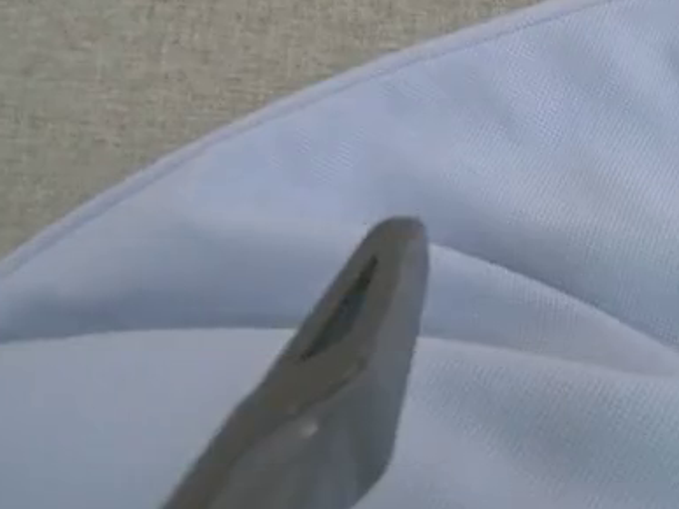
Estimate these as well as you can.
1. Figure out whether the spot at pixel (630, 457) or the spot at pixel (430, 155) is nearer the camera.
The spot at pixel (630, 457)
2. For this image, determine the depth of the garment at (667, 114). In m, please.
0.157 meters
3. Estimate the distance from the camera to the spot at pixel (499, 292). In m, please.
0.159 meters
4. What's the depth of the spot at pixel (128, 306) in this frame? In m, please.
0.172 meters
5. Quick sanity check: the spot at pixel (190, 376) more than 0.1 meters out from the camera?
Yes
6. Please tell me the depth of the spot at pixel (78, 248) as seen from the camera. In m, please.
0.174 meters
